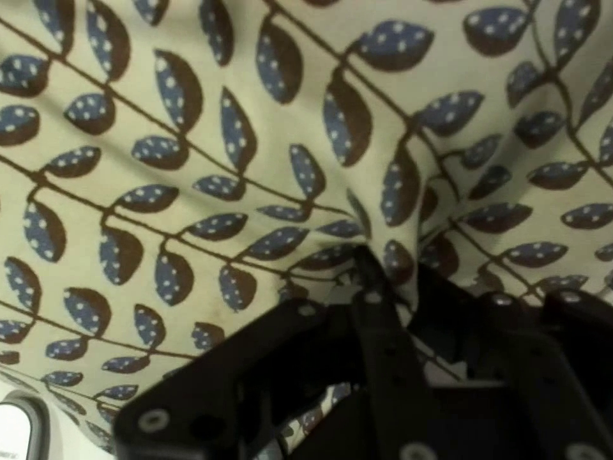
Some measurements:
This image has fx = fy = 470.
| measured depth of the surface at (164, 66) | 0.112 meters |
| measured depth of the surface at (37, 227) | 0.131 meters |
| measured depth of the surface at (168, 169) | 0.125 meters |
